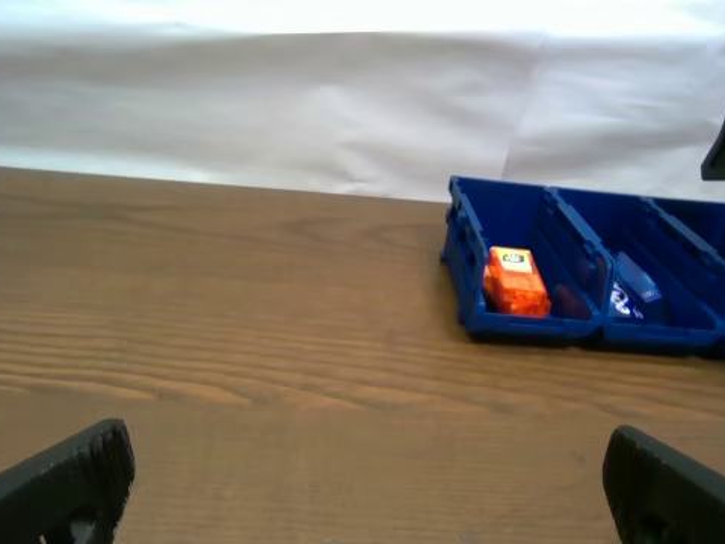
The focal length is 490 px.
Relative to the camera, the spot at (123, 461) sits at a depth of 10 cm.
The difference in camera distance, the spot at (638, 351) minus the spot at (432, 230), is -16 cm.
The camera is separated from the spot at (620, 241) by 51 cm.
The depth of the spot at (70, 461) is 8 cm.
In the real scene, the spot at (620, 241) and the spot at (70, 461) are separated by 53 cm, point to point.
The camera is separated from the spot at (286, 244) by 50 cm.
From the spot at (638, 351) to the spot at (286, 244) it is 34 cm.
